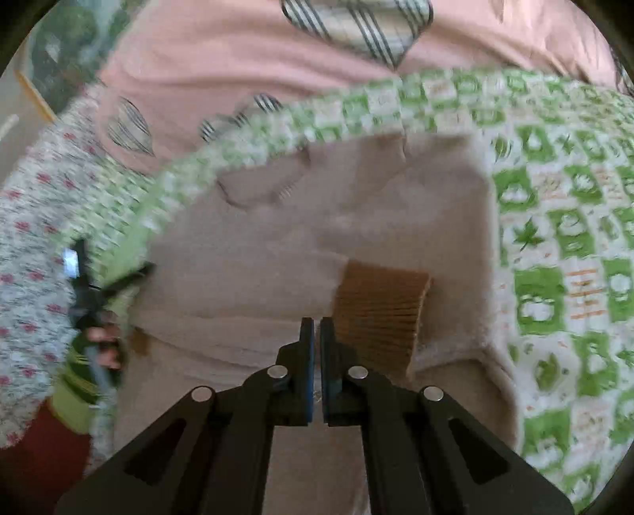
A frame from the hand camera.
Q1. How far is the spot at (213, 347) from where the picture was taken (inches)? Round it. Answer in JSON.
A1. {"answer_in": 8}

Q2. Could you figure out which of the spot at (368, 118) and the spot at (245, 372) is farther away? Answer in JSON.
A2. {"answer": "spot at (368, 118)"}

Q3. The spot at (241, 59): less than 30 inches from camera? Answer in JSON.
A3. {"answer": true}

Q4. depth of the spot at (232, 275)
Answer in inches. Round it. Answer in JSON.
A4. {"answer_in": 9}

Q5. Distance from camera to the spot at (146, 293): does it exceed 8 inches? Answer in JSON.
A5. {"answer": true}

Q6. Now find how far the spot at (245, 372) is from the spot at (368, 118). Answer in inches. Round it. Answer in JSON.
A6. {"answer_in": 12}

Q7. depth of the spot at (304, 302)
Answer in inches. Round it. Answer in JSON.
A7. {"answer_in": 7}

